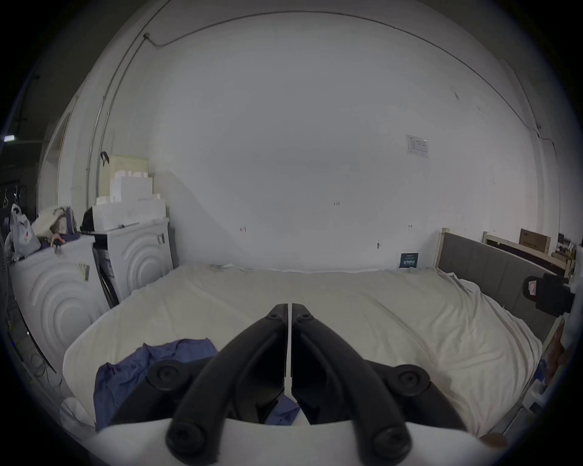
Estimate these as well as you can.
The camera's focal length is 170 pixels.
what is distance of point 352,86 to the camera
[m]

0.951 meters.

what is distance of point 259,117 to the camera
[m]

1.041 meters.

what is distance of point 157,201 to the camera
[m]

1.015 meters.

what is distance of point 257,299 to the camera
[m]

0.766 meters.

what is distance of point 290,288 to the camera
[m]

0.882 meters.

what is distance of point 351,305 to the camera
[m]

0.725 meters.

